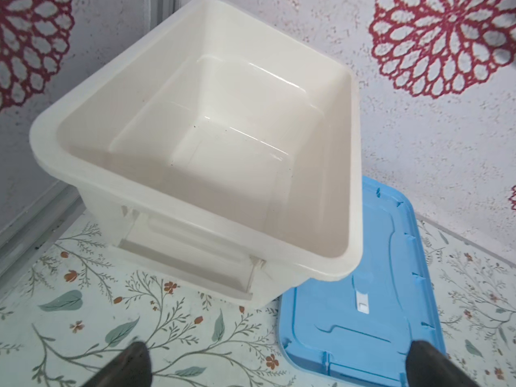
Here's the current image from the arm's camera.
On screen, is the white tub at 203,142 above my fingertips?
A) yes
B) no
A
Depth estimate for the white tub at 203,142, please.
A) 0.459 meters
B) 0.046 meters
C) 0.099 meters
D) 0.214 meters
A
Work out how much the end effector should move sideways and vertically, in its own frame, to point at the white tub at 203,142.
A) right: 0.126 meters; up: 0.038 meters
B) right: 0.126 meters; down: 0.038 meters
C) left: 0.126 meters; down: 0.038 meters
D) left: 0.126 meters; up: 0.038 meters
C
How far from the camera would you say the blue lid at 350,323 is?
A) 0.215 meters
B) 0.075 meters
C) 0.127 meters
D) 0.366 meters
D
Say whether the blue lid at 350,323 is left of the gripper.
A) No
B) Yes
A
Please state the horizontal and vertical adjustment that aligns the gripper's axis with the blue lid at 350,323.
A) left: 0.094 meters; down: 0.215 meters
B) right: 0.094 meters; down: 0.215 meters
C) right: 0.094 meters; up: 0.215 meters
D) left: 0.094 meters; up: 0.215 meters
B
